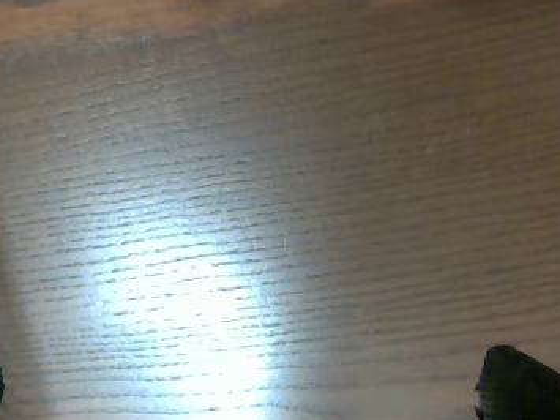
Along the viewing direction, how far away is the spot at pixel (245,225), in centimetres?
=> Approx. 20.9 cm
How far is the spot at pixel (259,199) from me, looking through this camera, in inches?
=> Approx. 8.1 in
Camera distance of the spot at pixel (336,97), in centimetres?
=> Approx. 19.2 cm
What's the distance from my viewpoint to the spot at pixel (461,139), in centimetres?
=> Approx. 20.0 cm
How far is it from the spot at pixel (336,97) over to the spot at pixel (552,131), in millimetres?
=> Approx. 83 mm
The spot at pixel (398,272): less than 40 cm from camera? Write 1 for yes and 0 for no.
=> 1
